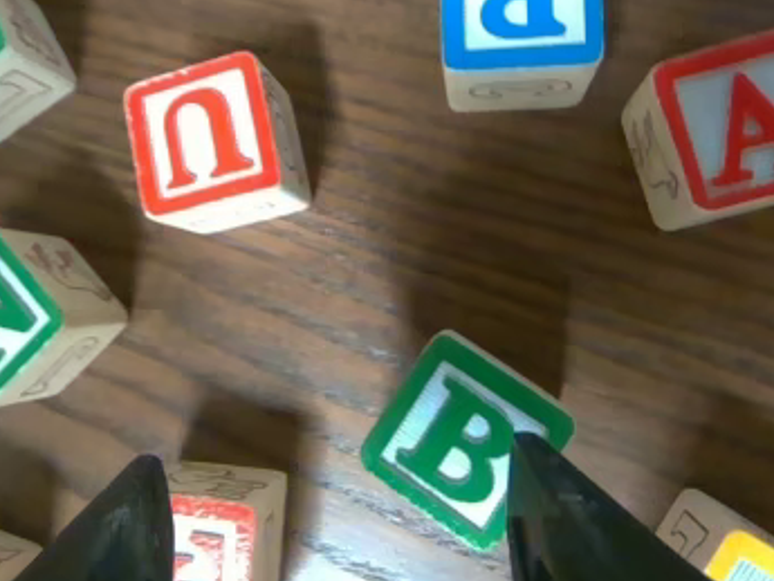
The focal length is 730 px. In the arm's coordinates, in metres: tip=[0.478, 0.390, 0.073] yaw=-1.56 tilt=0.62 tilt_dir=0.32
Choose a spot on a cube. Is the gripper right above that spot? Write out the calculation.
Cube: at (438, 447)
Going straight down, the gripper lands at: (366, 465)
Error right in the picture ≈ 0.013 m
Error up in the picture ≈ 0.004 m
Picture right, in the arm's axes = (cos(yaw), sin(yaw)) = (cos(-1.56), sin(-1.56)) = (0.011, -1.000)
Picture up, in the arm's axes = (-sin(yaw), cos(yaw)) = (1.000, 0.011)
Move = error right × picture right + error up × picture up = 0.013 × (0.011, -1.000) + 0.004 × (1.000, 0.011) = (0.004, -0.013) m
Target = tip + move = (0.478, 0.390) + (0.004, -0.013) = (0.482, 0.377) m
Distance to move = √(0.004² + (-0.013)²) = 0.014 m
Lined up (within 0.02 m)? 0.014 < 0.02, so yes
